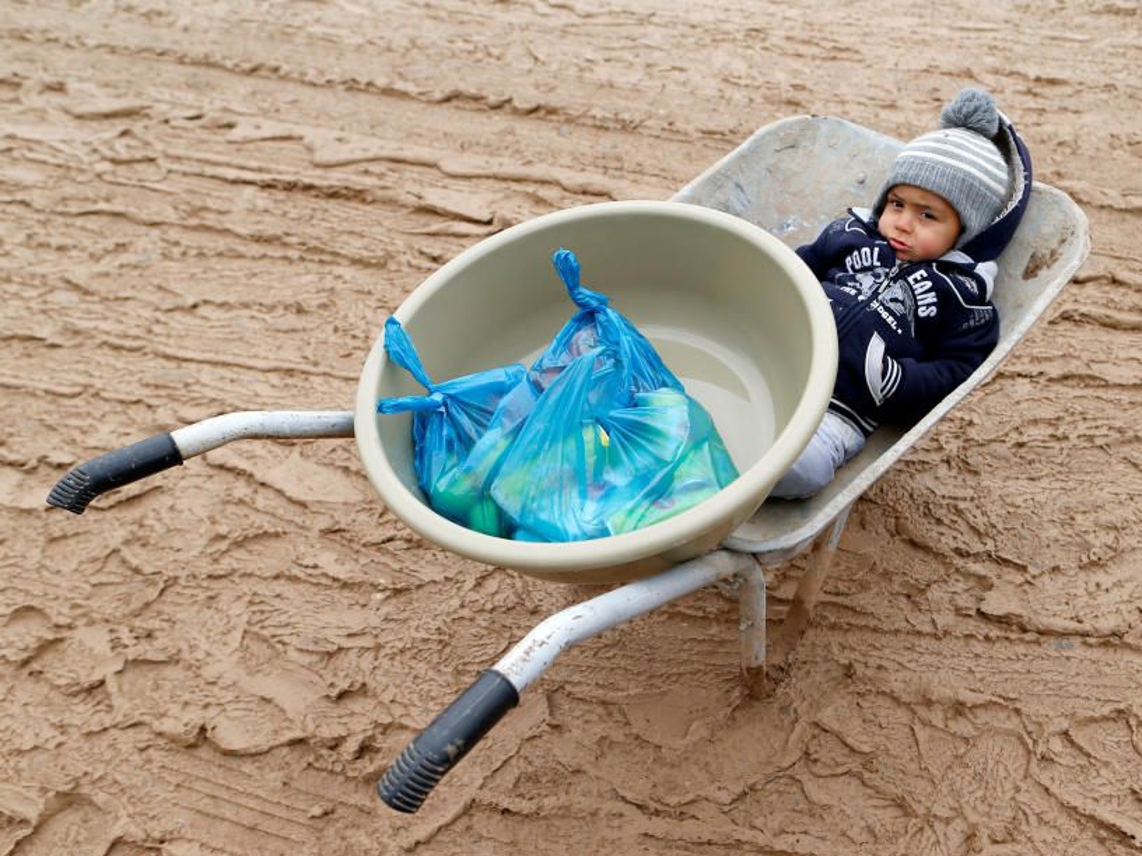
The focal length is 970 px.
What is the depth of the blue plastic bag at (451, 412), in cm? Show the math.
Edge pixels: (389, 317), (502, 534)
Physical size ~ 39.0 cm
Apparent size = sqrt((502 - 389)**2 + (534 - 317)**2) = 245 px
Distance = focal length * physical size / apparent size = 970 * 39.0 / 245 = 154.4 cm
